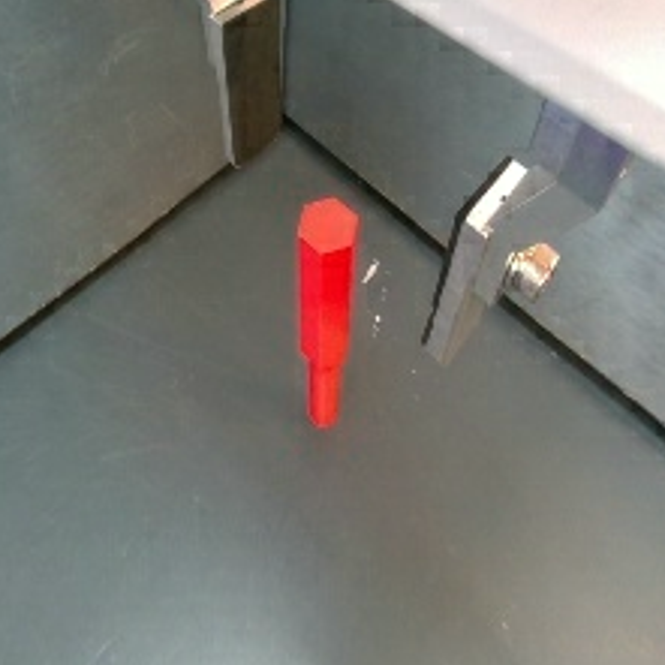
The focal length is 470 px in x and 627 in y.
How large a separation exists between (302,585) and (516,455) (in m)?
0.12

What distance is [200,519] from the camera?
0.22m

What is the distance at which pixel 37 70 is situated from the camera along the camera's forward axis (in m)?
0.26

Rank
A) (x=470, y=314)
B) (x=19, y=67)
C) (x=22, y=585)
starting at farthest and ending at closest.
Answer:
1. (x=19, y=67)
2. (x=22, y=585)
3. (x=470, y=314)

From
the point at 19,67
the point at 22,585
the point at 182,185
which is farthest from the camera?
the point at 182,185

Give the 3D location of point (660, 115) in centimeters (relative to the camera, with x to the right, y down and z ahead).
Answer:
(4.4, -2.2, 6.4)

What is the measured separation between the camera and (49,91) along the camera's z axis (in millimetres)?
260

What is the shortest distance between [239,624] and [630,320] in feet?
0.74

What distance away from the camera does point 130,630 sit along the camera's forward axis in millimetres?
197

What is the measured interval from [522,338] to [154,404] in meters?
0.21

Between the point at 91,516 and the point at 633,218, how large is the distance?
295 mm

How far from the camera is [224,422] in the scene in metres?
0.24

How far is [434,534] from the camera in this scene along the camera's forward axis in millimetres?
223

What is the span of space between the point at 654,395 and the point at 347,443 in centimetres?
15.9

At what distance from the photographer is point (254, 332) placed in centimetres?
27.2

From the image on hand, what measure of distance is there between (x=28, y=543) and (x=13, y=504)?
0.02 meters

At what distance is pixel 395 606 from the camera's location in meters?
0.21

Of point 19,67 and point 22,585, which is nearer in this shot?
point 22,585

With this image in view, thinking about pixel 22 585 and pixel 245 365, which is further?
pixel 245 365

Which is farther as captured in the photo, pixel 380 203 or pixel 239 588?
pixel 380 203

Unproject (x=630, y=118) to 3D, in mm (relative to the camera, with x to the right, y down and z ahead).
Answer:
(41, -22, 66)

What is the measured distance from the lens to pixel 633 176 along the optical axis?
0.25m

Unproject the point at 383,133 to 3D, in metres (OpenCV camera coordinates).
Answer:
(0.034, -0.100, 0.317)
